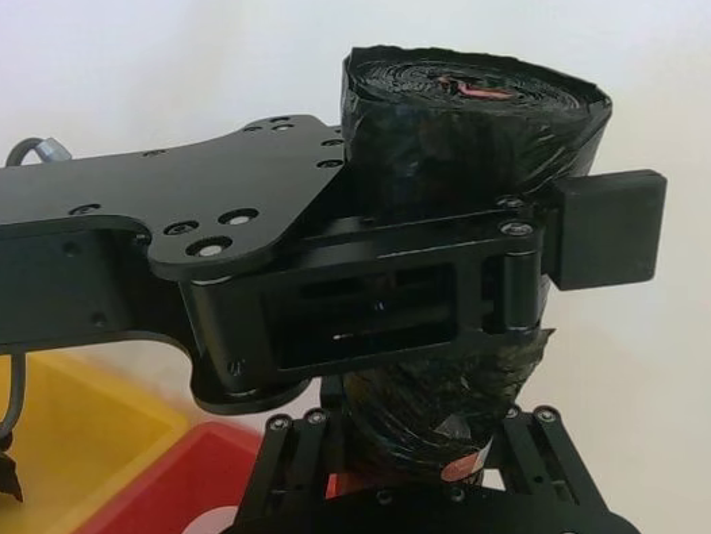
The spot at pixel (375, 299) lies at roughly 0.087 meters from the camera.
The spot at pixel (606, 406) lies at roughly 0.263 meters from the camera.
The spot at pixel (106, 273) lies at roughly 0.088 meters from the camera.
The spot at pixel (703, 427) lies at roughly 0.245 meters from the camera.
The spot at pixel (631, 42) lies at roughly 0.208 meters from the camera.
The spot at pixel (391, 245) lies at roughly 0.082 meters from the camera.
